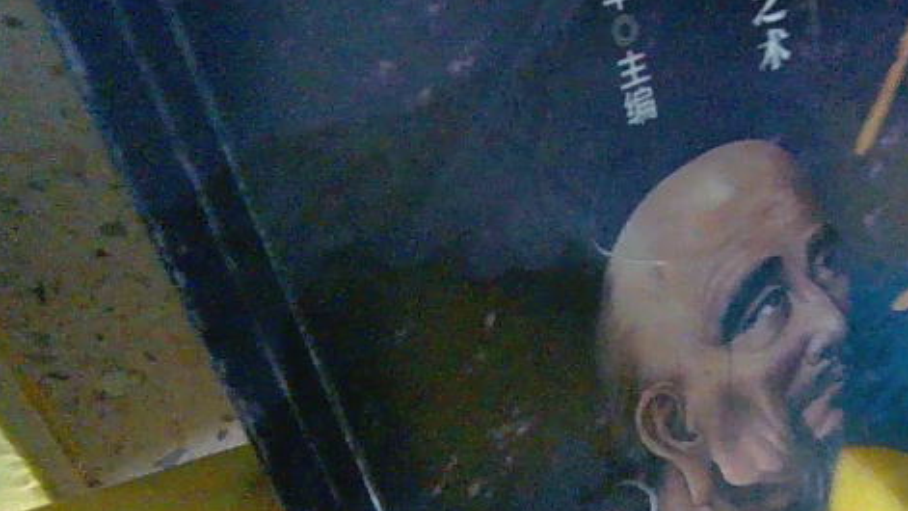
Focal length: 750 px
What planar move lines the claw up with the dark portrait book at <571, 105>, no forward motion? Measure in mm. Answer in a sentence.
Centering the claw on the dark portrait book at <571, 105> means moving it 1 millimeter left and 46 millimeters up.

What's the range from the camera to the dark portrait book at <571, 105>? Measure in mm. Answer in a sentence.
The dark portrait book at <571, 105> sits 82 millimeters from the camera.

